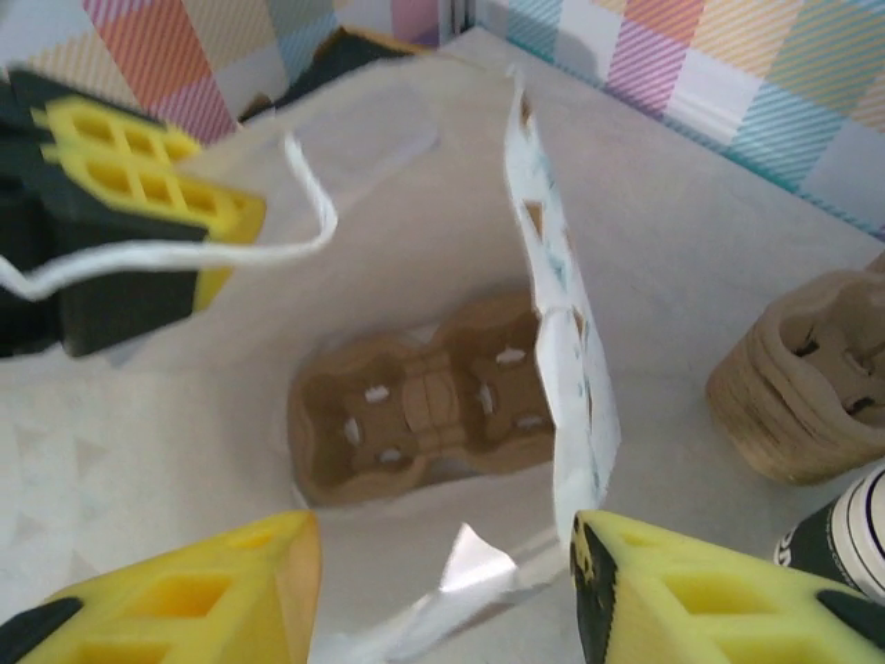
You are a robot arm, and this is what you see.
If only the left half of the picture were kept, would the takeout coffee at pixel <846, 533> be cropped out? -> yes
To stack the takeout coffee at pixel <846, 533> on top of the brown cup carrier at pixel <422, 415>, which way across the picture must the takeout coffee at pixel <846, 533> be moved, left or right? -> left
